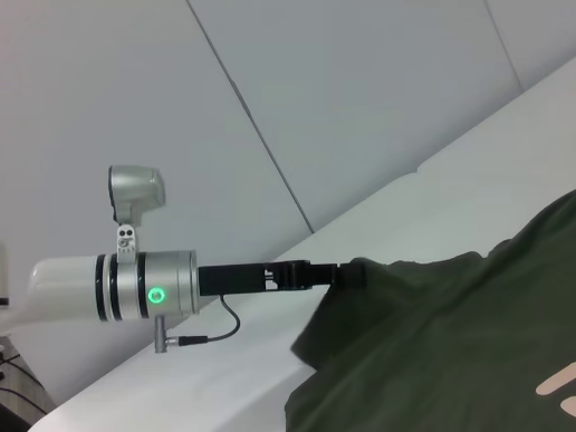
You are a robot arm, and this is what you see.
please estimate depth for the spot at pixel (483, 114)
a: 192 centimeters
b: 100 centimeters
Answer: b: 100 centimeters
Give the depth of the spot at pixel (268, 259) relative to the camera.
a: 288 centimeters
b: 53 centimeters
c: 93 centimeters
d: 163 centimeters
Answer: c: 93 centimeters
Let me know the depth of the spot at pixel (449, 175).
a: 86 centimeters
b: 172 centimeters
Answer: a: 86 centimeters
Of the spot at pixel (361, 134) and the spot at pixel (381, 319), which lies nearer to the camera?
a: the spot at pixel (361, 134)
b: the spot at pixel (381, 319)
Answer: b: the spot at pixel (381, 319)
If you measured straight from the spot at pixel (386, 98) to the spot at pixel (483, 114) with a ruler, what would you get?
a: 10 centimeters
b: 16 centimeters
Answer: b: 16 centimeters
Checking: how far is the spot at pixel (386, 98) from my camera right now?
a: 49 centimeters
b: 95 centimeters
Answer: b: 95 centimeters
